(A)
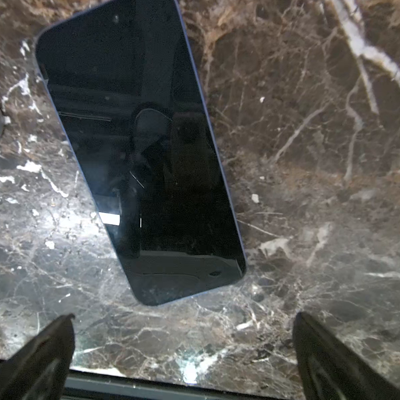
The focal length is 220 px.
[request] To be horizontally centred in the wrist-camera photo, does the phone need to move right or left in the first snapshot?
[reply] right
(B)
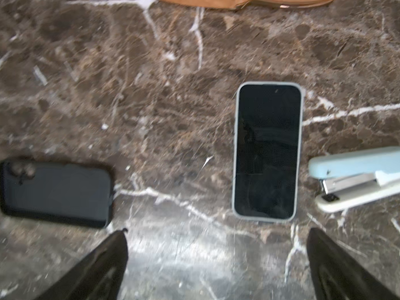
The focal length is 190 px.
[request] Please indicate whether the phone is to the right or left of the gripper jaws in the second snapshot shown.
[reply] right
